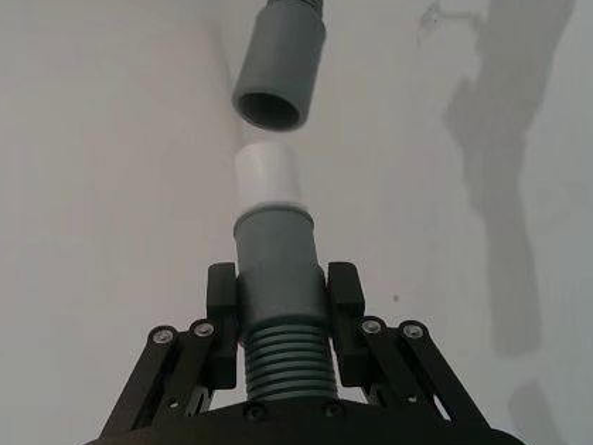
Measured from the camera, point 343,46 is 41.3 cm away.
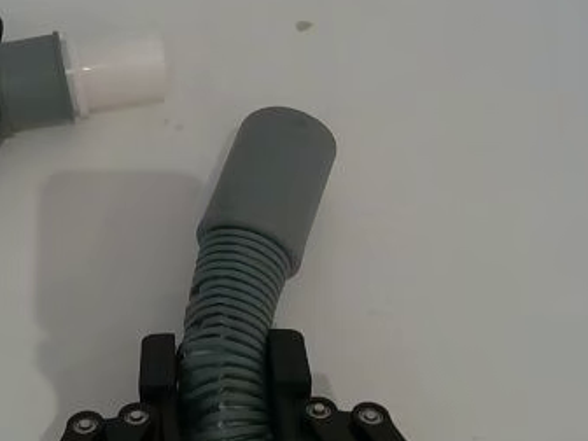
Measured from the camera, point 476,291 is 17.7 cm away.
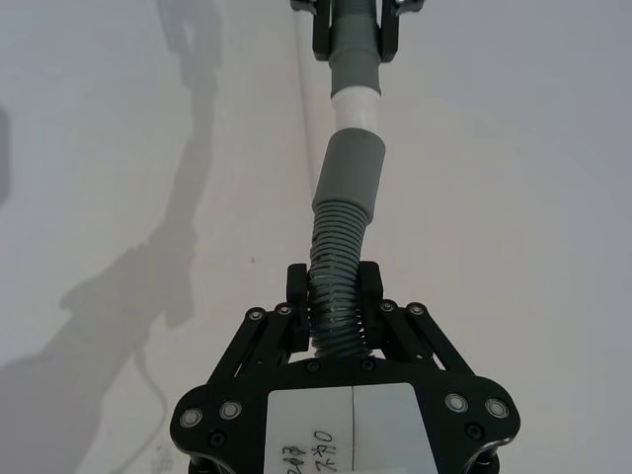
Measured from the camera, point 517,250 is 42.7 cm away.
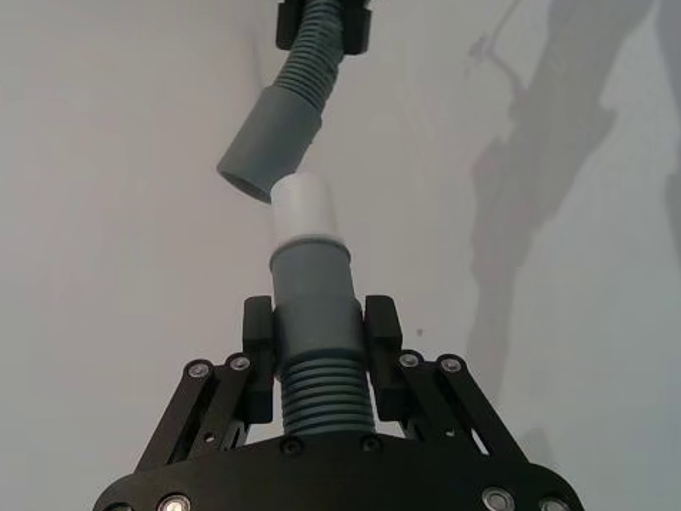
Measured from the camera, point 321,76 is 18.6 cm away.
